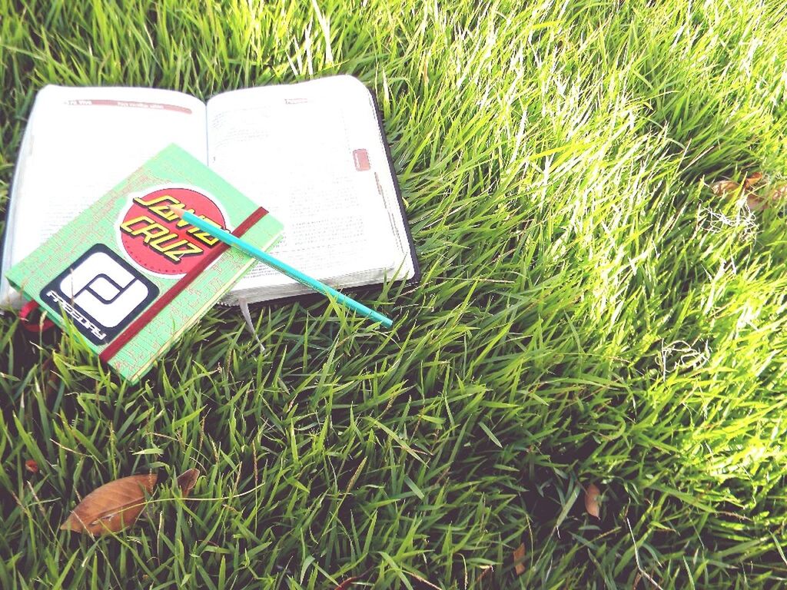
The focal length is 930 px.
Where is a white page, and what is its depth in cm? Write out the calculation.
Location: (307, 177)
Endpoints: (262, 87), (361, 283)
Size in pixels = √((361 - 262)² + (283 - 87)²) = 220 px
Physical size ≈ 18.6 cm
Distance from the camera = focal length · physical size / size in pixels = 930 · 18.6 / 220 = 78.6 cm
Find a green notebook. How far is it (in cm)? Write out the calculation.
Location: (143, 260)
Endpoints: (54, 321), (242, 196)
Size in pixels = √((242 - 54)² + (321 - 196)²) = 226 px
Physical size ≈ 17.3 cm
Distance from the camera = focal length · physical size / size in pixels = 930 · 17.3 / 226 = 71.2 cm
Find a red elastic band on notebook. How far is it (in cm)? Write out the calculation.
Location: (177, 289)
Endpoints: (100, 358), (263, 210)
Size in pixels = √((263 - 100)² + (358 - 210)²) = 220 px
Physical size ≈ 16.7 cm
Distance from the camera = focal length · physical size / size in pixels = 930 · 16.7 / 220 = 70.6 cm
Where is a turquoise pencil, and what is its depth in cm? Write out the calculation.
Location: (283, 266)
Endpoints: (172, 210), (393, 325)
Size in pixels = √((393 - 172)² + (325 - 210)²) = 249 px
Physical size ≈ 19.3 cm
Distance from the camera = focal length · physical size / size in pixels = 930 · 19.3 / 249 = 72.1 cm
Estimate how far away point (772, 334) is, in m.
0.79
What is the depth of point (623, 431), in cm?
73.1
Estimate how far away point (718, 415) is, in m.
0.74
